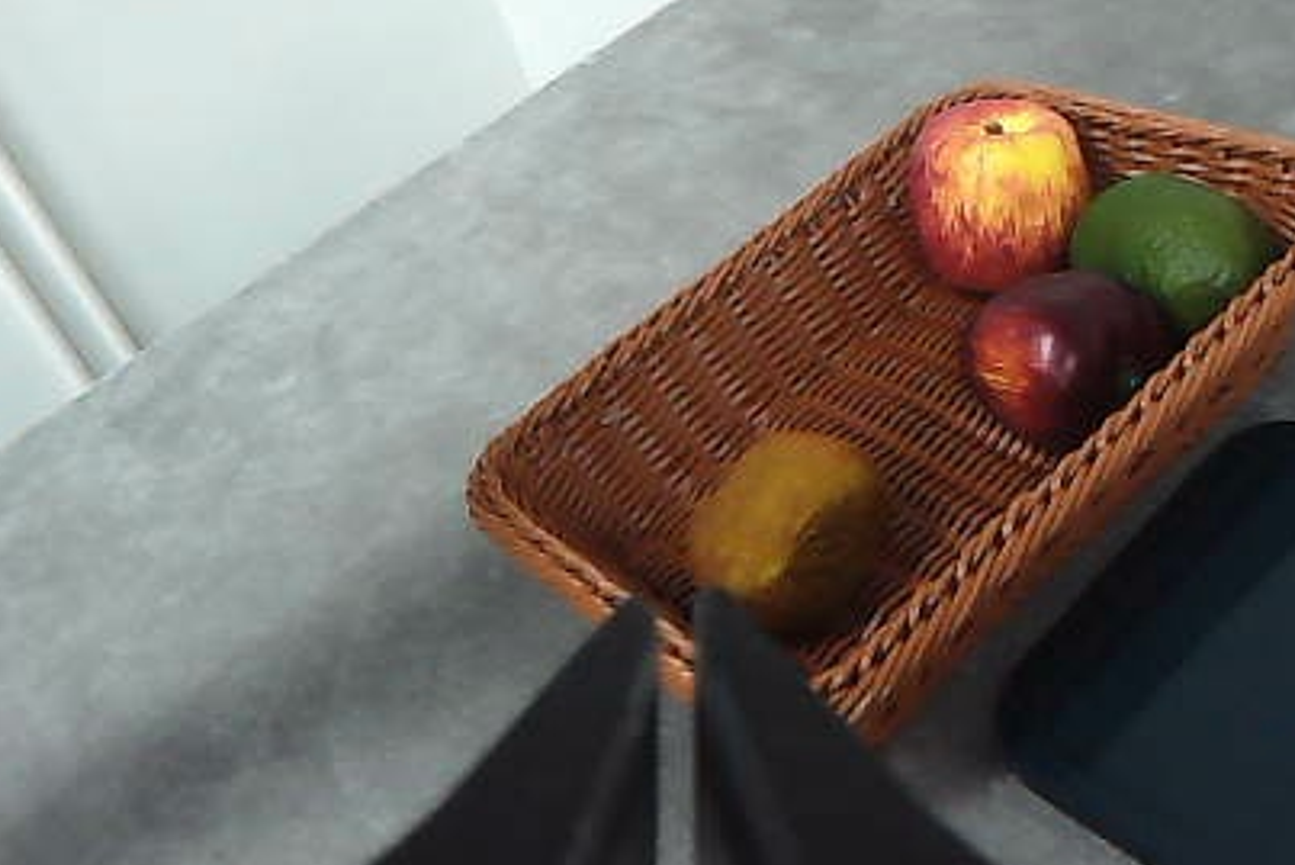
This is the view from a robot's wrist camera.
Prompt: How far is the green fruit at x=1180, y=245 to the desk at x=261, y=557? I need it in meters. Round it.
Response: Around 0.39 meters, point to point.

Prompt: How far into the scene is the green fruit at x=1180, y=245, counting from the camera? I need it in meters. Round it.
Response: Maybe 0.49 meters.

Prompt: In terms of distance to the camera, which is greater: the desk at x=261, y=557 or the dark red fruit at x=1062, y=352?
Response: The desk is the farther one.

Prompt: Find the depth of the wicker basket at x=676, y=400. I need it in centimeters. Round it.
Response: I'd say 56 centimeters.

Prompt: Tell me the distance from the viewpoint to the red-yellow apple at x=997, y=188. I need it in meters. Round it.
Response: The red-yellow apple at x=997, y=188 sits about 0.54 meters away.

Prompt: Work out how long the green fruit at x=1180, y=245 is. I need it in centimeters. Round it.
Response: I make the green fruit at x=1180, y=245 about 6 centimeters.

